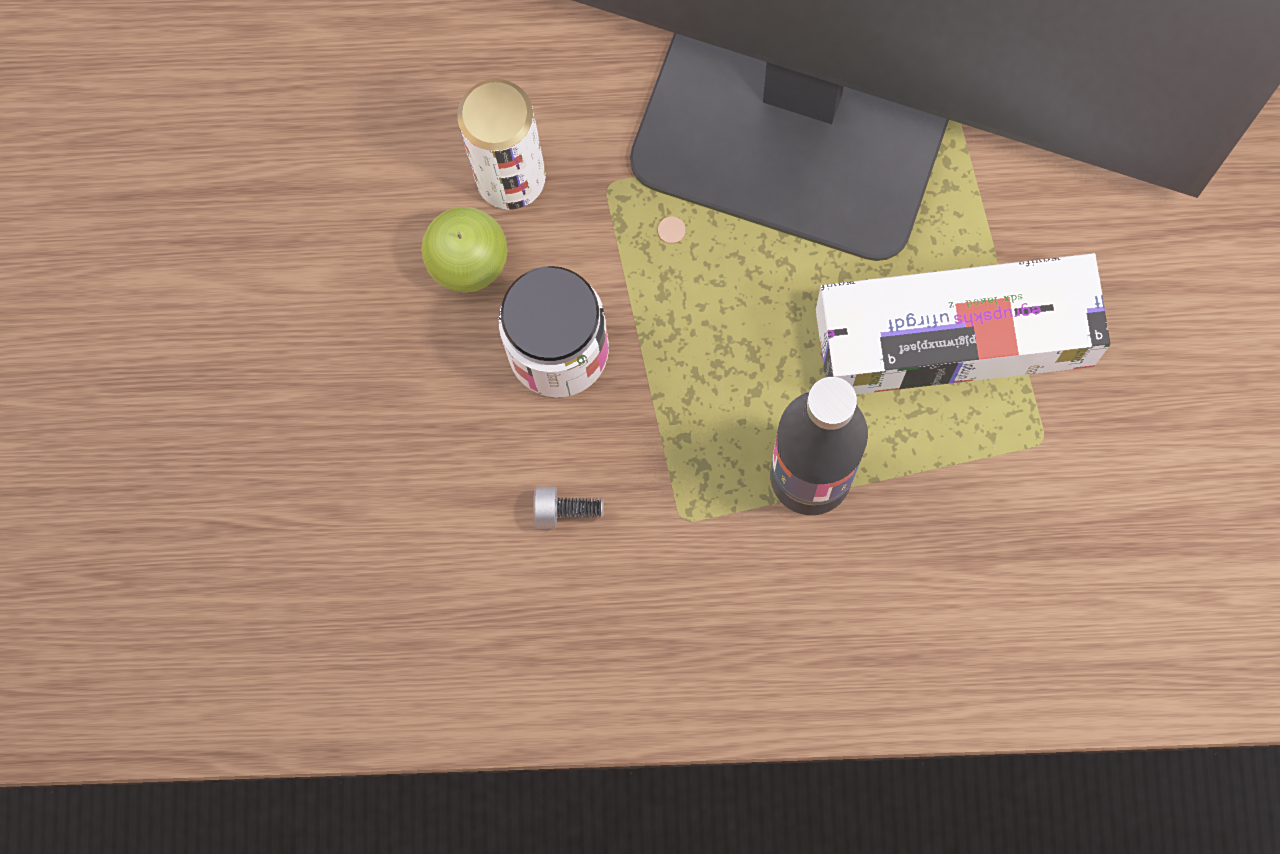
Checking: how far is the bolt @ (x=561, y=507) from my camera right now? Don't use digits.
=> Five feet
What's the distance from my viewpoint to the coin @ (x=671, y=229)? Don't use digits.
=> Five feet
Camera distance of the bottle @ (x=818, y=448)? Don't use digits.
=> Four feet
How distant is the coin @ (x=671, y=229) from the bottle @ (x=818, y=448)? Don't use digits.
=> One foot
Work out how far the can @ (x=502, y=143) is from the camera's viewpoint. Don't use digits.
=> Five feet
